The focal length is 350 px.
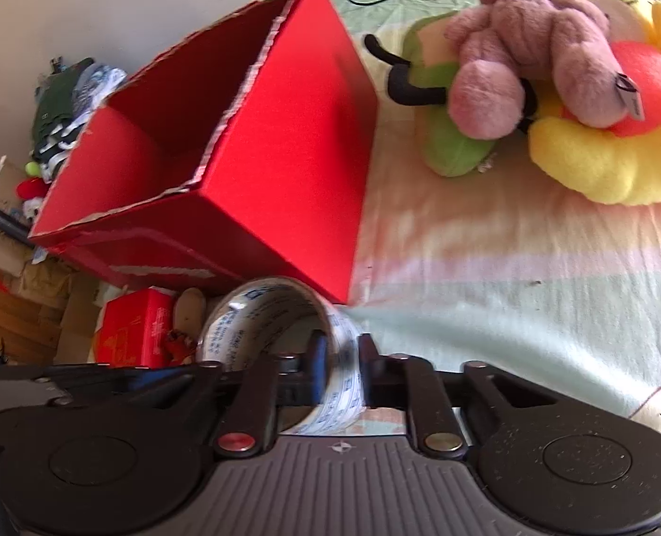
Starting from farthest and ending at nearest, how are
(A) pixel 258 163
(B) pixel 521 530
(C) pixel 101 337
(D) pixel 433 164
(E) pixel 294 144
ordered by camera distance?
(C) pixel 101 337, (D) pixel 433 164, (E) pixel 294 144, (A) pixel 258 163, (B) pixel 521 530

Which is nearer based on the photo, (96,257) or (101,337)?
(96,257)

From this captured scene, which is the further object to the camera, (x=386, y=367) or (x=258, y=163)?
(x=258, y=163)

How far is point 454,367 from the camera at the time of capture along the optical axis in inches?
6.79

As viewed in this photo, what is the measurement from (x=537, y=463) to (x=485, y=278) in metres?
0.148

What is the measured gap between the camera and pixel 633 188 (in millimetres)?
121

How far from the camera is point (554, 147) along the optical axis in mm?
134

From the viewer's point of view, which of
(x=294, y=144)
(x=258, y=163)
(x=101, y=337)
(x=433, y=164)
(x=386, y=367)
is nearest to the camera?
(x=386, y=367)

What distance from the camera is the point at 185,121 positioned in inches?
13.44

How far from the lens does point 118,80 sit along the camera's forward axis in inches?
25.25

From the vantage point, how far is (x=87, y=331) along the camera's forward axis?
1138 mm

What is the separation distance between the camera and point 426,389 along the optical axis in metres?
0.075

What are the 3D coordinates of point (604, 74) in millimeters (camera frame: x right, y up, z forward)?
(111, 77, 94)

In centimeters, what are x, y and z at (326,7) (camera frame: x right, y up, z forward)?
(-0.4, 17.6, 19.2)

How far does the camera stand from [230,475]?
0.162ft

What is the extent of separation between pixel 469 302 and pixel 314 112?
13.5 cm

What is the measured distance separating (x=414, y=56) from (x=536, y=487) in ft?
0.757

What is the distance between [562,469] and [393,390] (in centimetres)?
5.2

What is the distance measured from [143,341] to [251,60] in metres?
0.239

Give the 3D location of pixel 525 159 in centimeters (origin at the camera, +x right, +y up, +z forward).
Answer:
(12.7, 7.0, 19.7)

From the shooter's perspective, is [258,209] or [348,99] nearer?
[258,209]

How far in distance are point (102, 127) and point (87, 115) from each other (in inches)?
16.26

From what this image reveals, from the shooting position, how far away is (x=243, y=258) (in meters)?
0.169
